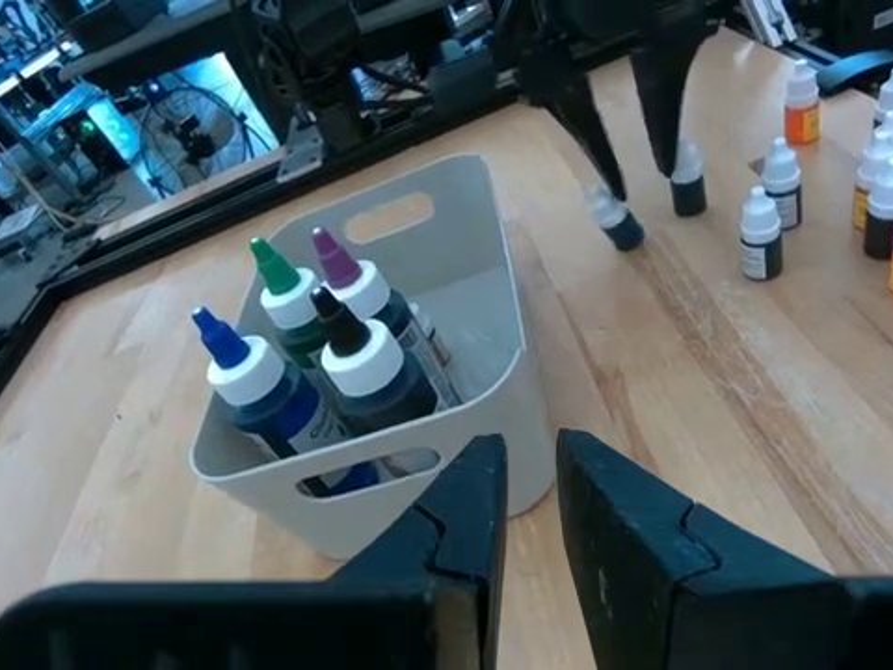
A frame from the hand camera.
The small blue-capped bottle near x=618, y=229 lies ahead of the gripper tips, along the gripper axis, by 25.1cm.
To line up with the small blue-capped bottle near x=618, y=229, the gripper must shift right.
